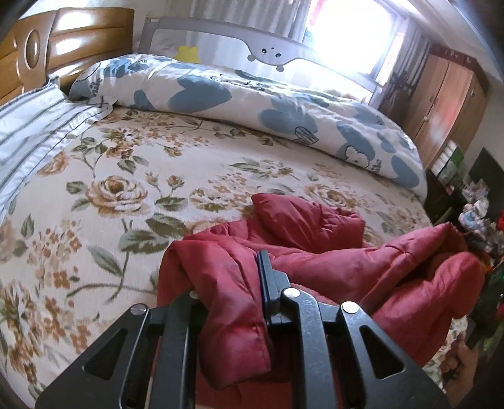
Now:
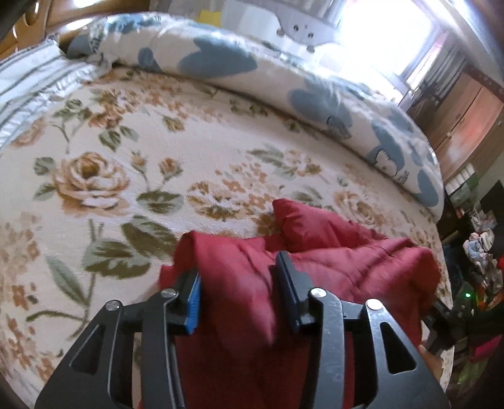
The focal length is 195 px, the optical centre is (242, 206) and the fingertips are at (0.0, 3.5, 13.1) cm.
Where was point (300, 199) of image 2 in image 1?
[274, 193]
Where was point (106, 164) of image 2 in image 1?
[128, 183]
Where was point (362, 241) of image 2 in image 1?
[324, 216]
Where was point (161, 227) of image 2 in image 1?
[173, 219]
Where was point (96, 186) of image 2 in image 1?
[123, 197]
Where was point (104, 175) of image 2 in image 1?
[128, 190]
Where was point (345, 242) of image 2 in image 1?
[308, 217]
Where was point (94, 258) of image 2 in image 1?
[128, 242]
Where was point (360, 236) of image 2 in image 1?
[323, 212]
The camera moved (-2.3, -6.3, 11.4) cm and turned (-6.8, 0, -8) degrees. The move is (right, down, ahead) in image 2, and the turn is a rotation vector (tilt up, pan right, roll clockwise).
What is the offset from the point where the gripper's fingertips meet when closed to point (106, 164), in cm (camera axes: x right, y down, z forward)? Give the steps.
Same point in image 1: (128, 183)
Lens distortion: too large to triangulate
Estimated depth ≈ 25.0 cm
Right of the camera ≈ -21.6 cm
Down from the camera ≈ -6.6 cm
Offset = (right, down, depth) − fingertips = (-21.6, -6.6, 25.0) − (0.0, 3.5, 13.1) = (-21.6, -10.1, 11.9) cm
Would closing now pinch that exact spot? no
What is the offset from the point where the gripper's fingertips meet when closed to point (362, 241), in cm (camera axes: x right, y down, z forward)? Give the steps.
Same point in image 1: (324, 216)
Lens distortion: too large to triangulate
Estimated depth ≈ 25.6 cm
Right of the camera ≈ 18.5 cm
Down from the camera ≈ 5.4 cm
Offset = (right, down, depth) − fingertips = (18.5, 5.4, 25.6) − (0.0, 3.5, 13.1) = (18.5, 1.9, 12.5) cm
Would closing now pinch that exact spot? no
